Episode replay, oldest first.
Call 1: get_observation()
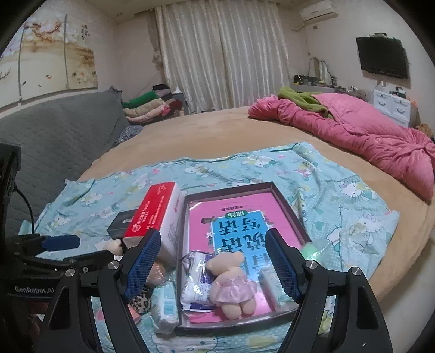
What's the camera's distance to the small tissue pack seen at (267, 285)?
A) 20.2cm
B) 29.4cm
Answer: A
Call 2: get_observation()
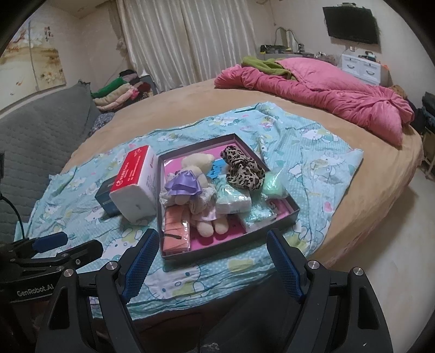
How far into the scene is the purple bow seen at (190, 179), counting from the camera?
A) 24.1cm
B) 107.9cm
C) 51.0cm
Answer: A
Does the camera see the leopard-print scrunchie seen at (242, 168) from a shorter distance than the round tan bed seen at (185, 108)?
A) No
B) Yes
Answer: B
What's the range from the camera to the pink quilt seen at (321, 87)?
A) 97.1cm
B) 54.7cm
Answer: B
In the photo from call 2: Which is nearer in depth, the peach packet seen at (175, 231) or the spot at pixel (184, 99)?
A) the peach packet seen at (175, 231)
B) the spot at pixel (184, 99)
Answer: A
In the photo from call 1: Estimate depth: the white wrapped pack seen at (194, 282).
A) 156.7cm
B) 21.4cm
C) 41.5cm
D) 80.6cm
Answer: B
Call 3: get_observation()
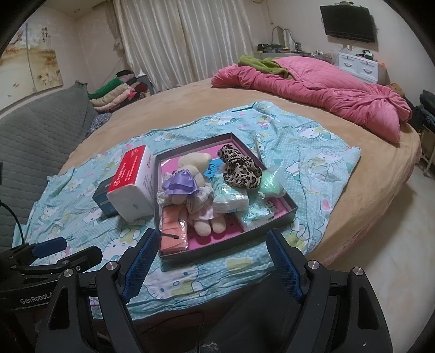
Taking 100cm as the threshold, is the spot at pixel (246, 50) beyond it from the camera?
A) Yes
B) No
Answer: A
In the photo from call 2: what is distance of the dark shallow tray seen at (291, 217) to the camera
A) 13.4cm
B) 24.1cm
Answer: B
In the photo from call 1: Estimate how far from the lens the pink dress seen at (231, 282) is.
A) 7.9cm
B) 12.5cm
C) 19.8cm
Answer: C
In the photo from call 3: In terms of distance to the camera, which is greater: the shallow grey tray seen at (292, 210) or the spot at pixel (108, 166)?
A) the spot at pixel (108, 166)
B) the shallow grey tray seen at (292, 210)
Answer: A
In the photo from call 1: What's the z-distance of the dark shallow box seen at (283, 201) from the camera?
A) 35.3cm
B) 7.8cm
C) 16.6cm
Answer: A
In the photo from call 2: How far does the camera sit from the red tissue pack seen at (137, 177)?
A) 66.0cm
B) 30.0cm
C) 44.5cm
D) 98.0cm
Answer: B
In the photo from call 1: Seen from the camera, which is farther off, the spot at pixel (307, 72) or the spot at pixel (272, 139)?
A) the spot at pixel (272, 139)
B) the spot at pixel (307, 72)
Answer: B
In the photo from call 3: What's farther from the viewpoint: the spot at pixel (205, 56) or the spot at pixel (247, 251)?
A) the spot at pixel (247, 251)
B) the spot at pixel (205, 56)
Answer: B
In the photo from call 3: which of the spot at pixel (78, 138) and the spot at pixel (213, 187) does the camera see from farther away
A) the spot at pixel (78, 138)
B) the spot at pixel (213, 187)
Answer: A
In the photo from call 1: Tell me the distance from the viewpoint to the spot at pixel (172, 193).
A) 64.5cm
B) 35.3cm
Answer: B
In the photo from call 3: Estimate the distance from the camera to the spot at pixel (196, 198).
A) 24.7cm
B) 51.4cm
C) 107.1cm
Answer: A
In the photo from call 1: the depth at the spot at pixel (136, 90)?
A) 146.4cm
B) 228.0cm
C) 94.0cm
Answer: B
